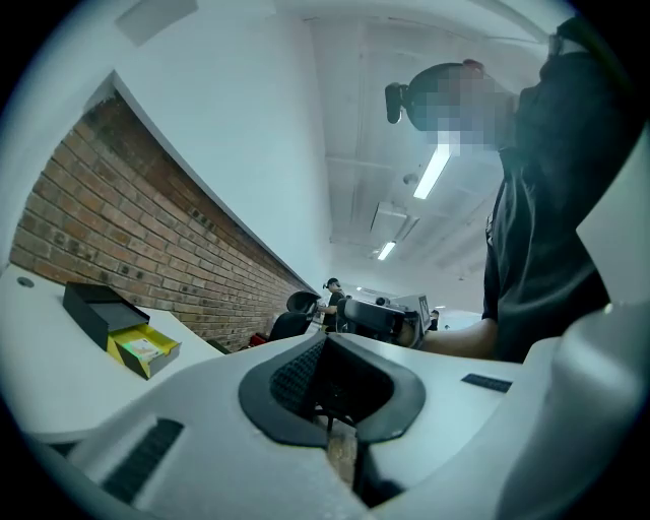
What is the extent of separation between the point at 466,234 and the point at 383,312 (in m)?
4.147

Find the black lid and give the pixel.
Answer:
(93, 306)

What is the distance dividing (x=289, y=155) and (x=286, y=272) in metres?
1.513

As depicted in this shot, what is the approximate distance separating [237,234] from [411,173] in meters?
2.550

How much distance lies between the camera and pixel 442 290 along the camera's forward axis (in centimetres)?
445.0

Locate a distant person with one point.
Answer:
(330,288)

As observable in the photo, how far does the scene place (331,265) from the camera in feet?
17.066

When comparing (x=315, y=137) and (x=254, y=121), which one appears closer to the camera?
(x=254, y=121)

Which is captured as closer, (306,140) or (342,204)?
(306,140)

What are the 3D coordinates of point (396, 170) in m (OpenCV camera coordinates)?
(1.122, -1.372, 2.112)

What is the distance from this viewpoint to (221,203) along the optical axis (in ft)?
2.462

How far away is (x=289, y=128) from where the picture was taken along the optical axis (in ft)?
3.585

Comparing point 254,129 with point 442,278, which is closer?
point 254,129

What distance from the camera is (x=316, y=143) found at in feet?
5.605

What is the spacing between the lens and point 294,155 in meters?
1.312

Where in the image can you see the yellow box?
(126, 355)

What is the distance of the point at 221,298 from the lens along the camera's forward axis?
102.7 cm

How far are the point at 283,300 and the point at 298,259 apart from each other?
0.698m

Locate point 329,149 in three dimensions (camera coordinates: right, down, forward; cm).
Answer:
(6.1, -165.8, 209.4)

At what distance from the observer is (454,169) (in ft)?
5.683
